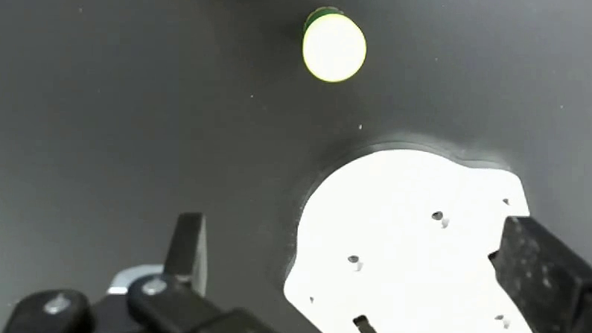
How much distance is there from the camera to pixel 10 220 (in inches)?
17.25

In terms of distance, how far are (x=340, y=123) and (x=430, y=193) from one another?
0.081 meters

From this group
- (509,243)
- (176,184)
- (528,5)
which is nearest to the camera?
(509,243)

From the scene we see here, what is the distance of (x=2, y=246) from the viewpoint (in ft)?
1.467

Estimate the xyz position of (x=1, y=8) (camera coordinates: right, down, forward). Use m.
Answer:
(-0.211, -0.114, 0.378)

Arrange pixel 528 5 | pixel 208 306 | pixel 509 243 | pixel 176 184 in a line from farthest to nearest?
pixel 176 184 > pixel 528 5 > pixel 509 243 > pixel 208 306

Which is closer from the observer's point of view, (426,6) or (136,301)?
(136,301)

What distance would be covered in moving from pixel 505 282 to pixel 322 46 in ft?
0.488

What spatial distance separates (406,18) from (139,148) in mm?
215

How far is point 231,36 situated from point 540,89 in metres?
0.217

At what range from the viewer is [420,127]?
1.324 feet

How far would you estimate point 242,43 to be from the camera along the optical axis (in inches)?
15.15

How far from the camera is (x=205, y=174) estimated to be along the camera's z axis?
0.420 meters

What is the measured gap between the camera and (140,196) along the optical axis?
0.427 metres

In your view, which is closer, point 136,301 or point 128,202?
point 136,301

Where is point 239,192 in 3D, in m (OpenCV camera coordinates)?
(-0.045, 0.020, 0.424)

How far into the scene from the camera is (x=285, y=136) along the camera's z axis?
40.7 centimetres

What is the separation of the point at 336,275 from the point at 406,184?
0.090 m

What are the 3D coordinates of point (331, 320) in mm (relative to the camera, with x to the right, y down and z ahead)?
(28, 123, 437)

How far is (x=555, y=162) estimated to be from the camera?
0.411m

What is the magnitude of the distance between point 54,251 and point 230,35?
0.237 m

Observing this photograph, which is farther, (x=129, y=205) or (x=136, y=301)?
(x=129, y=205)

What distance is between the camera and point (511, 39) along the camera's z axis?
0.381 m
